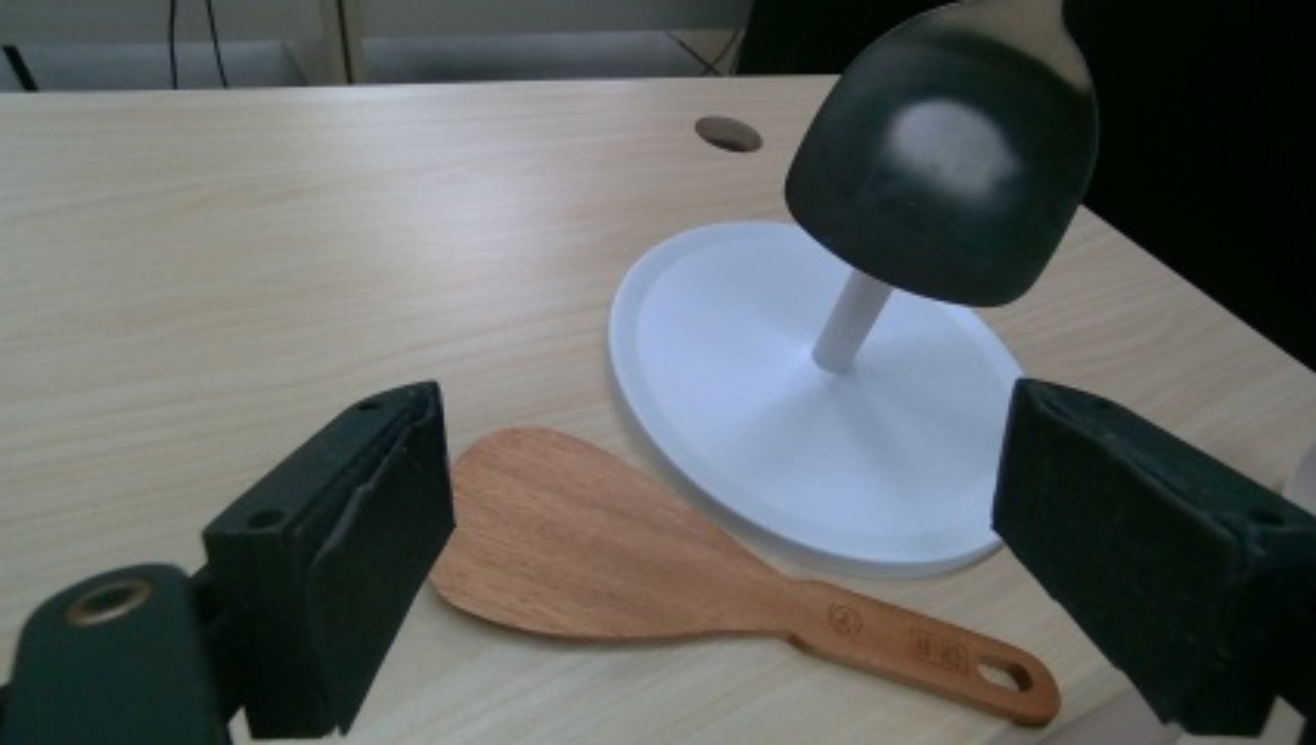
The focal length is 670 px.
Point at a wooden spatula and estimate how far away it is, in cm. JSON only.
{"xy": [581, 557], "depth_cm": 22.3}
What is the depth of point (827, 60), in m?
1.284
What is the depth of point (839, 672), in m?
0.220
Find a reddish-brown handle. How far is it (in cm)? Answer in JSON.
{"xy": [848, 628], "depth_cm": 22.2}
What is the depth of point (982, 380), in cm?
31.9
